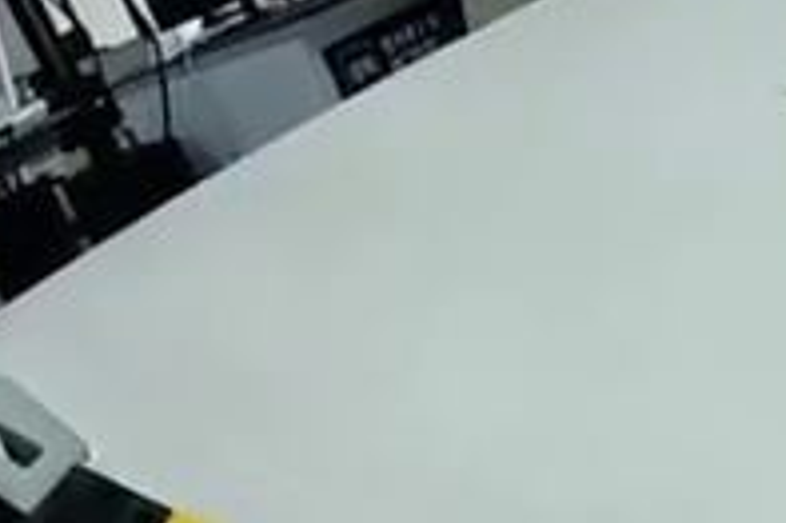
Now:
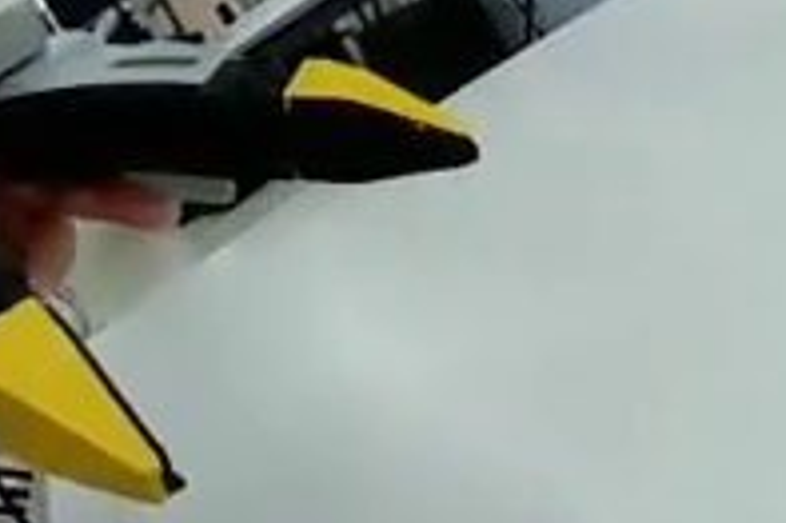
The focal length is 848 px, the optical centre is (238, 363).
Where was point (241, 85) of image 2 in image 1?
moved
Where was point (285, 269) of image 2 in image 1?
out of view
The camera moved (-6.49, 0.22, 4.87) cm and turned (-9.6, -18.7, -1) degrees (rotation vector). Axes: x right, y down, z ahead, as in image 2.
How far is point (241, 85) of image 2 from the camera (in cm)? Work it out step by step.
Match in image 1: it moved, so can't triangulate
Depth by eye: about 20.1 cm
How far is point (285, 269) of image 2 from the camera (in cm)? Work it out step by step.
Match in image 1: out of view, so can't triangulate
Depth by eye: about 47.8 cm
